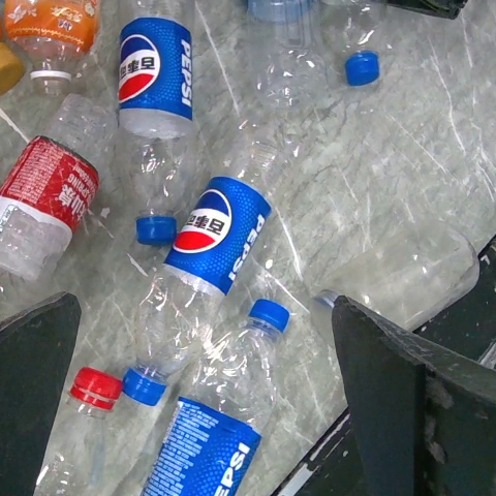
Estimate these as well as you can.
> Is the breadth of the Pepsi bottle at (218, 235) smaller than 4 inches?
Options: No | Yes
Yes
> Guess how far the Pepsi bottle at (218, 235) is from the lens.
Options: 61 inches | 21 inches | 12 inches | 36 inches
12 inches
